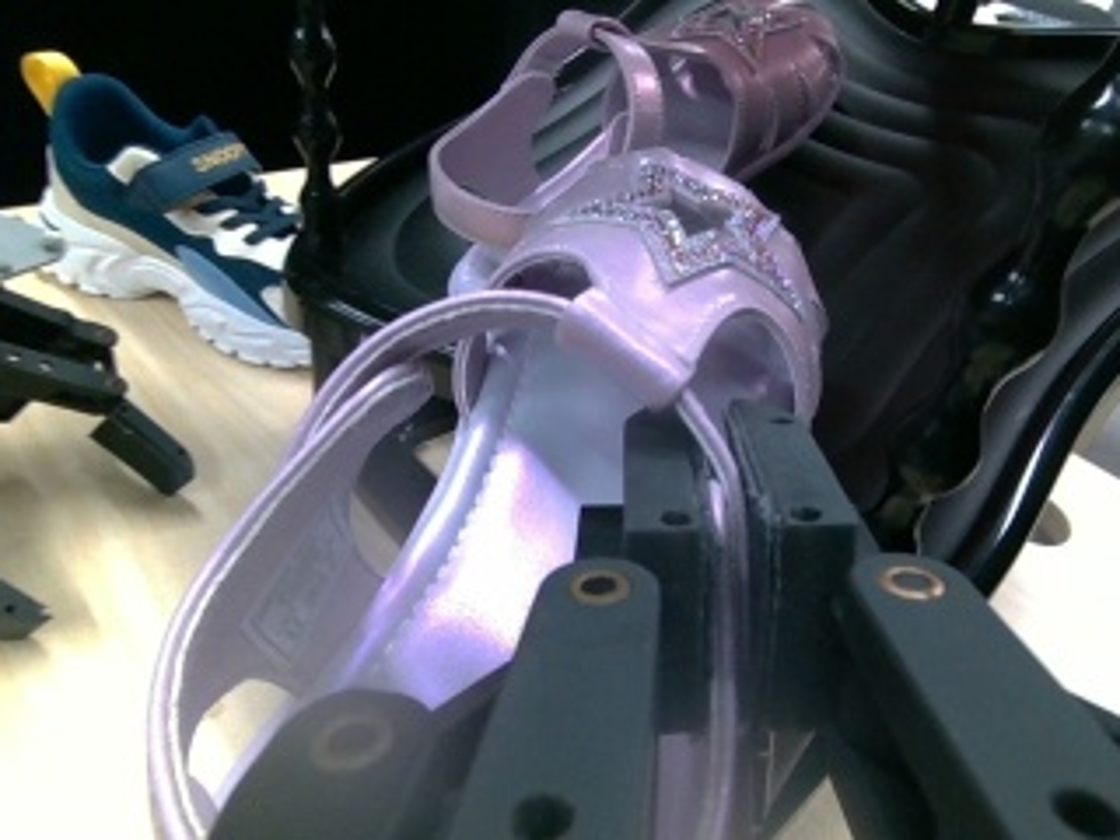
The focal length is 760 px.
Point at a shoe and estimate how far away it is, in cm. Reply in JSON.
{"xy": [162, 215], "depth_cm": 37.7}
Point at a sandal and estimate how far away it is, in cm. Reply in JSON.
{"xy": [649, 309], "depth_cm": 11.2}
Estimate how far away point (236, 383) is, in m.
0.383
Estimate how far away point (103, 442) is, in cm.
30.5
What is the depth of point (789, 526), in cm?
7.7
